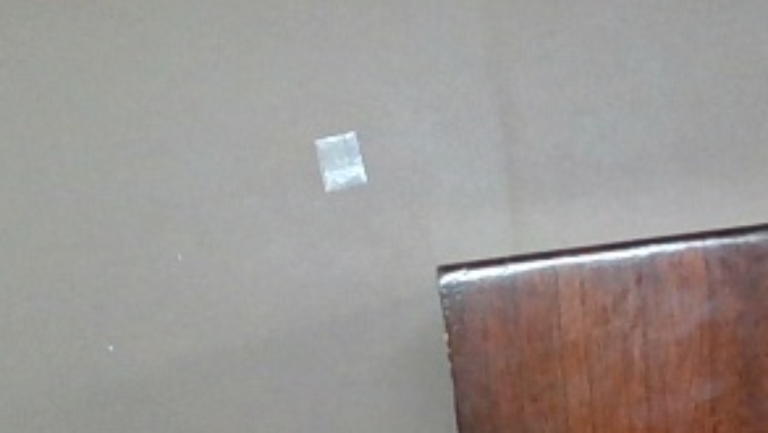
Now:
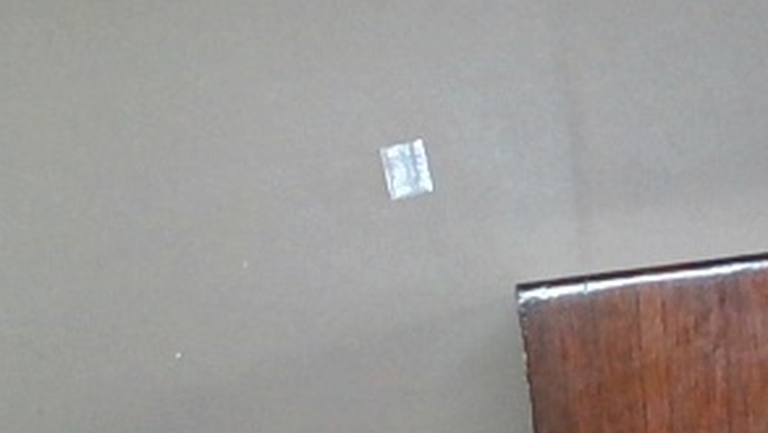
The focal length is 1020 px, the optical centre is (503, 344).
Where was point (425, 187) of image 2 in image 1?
[360, 179]
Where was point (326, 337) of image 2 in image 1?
[261, 328]
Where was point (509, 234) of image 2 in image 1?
[443, 225]
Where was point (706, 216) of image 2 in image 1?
[637, 207]
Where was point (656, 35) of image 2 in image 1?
[587, 29]
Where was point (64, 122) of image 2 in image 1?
out of view
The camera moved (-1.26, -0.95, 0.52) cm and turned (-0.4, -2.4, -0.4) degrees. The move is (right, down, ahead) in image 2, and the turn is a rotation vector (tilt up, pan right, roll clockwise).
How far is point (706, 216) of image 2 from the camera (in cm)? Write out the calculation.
Same point in image 1: (637, 207)
Lens distortion: small
Corrected for the turn = (637, 207) rotated by (0.4, 2.4, 0.4) degrees = (682, 200)
Shift in x = 682 - 706 = -24 px
Pixels from centre = 682 - 503 = 179 px
Depth = (focal length * move right - pixels from centre * move ahead) / shift = (1020 * (-1.26) - 179 * 0.52) / (-24) = (-1285.2 - 93.08) / (-24) = -1378.28 / (-24) = 57.4 cm
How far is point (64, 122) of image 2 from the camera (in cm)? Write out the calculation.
Same point in image 1: out of view, so can't triangulate
Depth ≈ 57.5 cm
